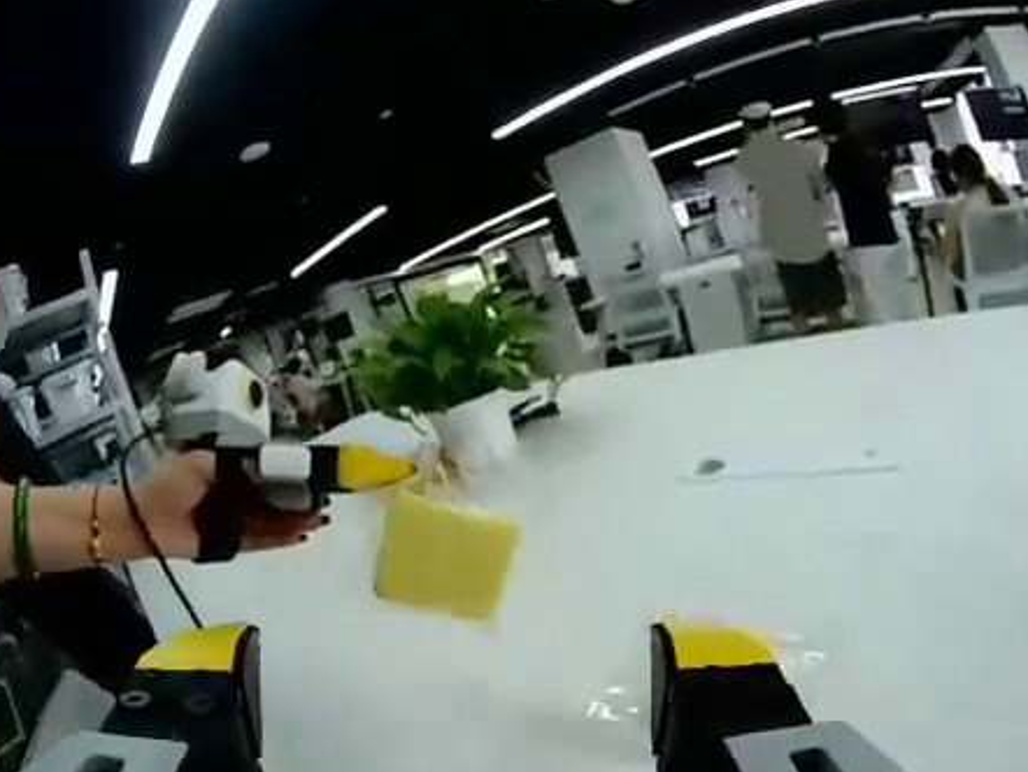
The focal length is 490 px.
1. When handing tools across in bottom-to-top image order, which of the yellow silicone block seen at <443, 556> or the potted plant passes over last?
the potted plant
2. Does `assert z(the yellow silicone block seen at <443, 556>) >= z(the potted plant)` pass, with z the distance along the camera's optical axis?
no
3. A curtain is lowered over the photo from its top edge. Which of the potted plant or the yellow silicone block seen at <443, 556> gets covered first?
the potted plant
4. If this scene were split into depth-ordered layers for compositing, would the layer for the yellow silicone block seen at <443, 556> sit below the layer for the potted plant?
no
